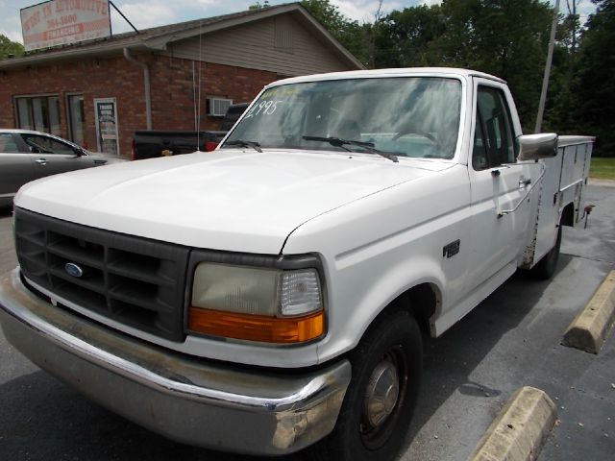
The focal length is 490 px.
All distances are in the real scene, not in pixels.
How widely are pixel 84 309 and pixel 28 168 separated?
315 inches

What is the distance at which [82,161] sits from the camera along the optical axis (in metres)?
9.67

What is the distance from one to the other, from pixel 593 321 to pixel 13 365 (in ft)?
14.1

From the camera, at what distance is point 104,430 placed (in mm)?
2639

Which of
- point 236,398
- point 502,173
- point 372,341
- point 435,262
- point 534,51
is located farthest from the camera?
point 534,51

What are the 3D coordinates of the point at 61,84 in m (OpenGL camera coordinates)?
(-7.72, 4.56, -15.41)

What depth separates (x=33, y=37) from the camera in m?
16.4

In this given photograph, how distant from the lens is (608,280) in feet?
16.1

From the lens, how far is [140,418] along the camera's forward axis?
1.81 metres

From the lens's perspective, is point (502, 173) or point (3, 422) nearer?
point (3, 422)

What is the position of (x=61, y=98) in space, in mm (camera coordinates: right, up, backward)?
(-7775, 4168, -15531)

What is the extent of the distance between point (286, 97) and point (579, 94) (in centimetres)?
3536

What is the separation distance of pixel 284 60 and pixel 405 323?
51.0ft

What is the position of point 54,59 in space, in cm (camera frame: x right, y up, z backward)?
(-755, 512, -1469)

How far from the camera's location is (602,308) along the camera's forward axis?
413 centimetres

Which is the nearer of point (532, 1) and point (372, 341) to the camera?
point (372, 341)

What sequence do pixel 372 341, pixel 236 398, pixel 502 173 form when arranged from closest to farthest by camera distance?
pixel 236 398 < pixel 372 341 < pixel 502 173

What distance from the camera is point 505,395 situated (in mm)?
3100

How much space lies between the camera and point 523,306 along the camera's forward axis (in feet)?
15.3

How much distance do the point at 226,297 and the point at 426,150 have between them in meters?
1.69

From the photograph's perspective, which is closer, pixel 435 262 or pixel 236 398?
pixel 236 398

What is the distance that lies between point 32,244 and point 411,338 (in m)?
1.88

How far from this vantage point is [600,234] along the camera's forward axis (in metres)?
7.70
